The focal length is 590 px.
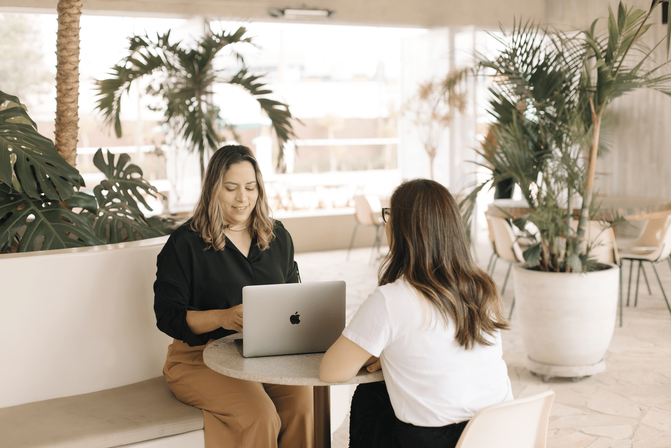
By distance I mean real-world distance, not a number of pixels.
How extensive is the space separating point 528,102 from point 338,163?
5.57 metres

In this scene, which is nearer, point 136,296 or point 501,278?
point 136,296

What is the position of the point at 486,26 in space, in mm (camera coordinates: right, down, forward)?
(2162, -2831, 8445)

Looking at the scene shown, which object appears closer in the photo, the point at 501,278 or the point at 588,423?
the point at 588,423

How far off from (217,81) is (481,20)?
15.0 feet

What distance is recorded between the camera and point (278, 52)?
856cm

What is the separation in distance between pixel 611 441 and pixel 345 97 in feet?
23.0

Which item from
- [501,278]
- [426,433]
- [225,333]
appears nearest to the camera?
[426,433]

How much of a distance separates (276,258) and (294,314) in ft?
2.07

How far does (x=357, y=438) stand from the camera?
1792 millimetres

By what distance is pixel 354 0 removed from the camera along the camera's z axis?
7.70 m

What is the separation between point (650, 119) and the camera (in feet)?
25.4

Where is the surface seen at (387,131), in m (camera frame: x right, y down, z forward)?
(0.82, -1.44, 9.21)

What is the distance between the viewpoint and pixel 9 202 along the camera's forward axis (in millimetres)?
2631

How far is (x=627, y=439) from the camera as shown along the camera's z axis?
2.79m

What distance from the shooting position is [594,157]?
11.0 feet

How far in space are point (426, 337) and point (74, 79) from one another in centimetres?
262

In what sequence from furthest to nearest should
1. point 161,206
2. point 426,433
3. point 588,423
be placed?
point 161,206 > point 588,423 > point 426,433

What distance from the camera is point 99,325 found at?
231 centimetres

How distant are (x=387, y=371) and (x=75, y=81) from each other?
2.58 metres

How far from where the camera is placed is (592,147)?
11.0ft

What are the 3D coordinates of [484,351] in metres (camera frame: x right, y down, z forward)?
(0.40, 0.34, 1.57)
